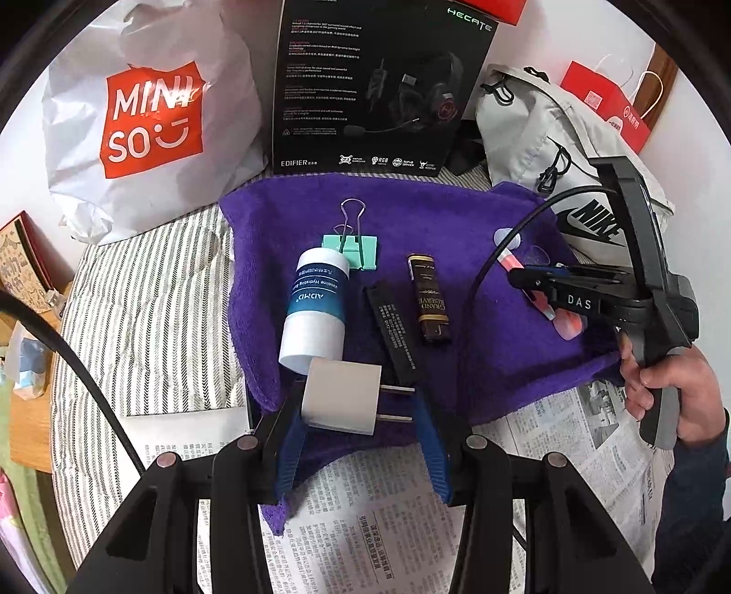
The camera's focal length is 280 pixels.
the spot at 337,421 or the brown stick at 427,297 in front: The spot at 337,421.
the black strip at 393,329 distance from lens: 0.181 m.
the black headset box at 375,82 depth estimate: 0.199 m.
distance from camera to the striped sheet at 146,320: 0.168 m.
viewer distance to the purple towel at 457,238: 0.258 m.
